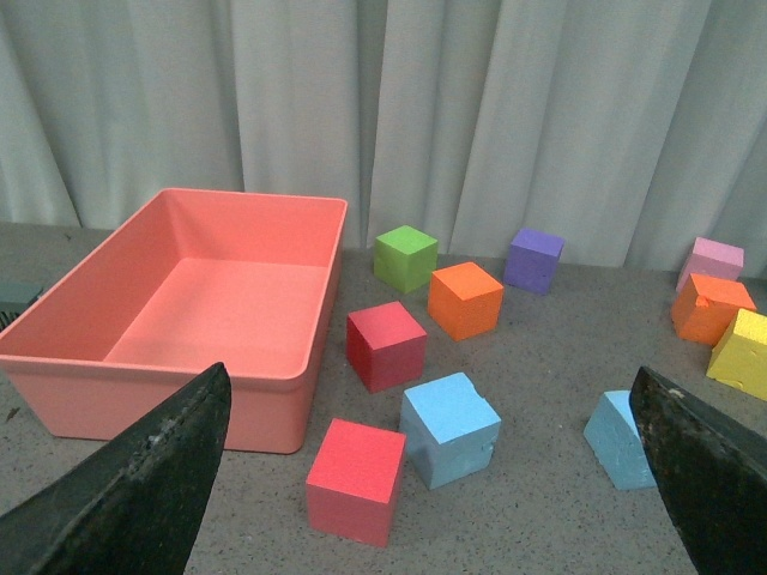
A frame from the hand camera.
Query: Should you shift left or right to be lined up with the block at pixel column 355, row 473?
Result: left
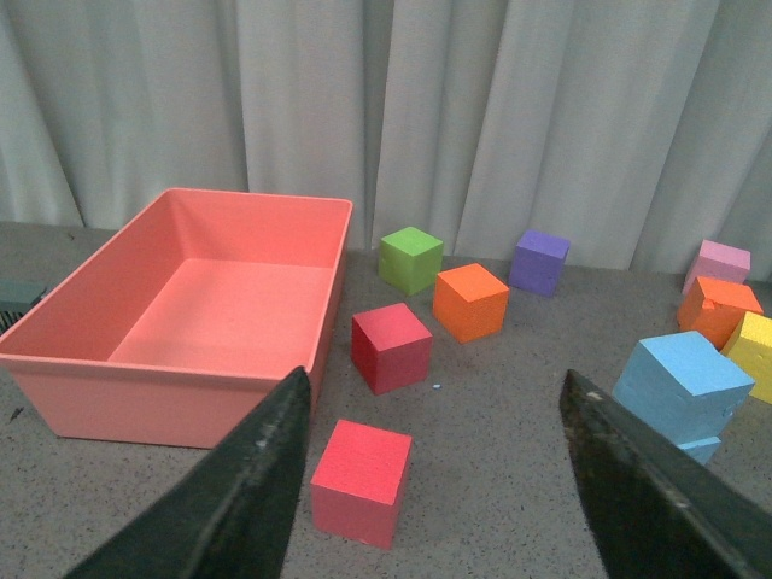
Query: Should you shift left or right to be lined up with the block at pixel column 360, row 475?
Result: left
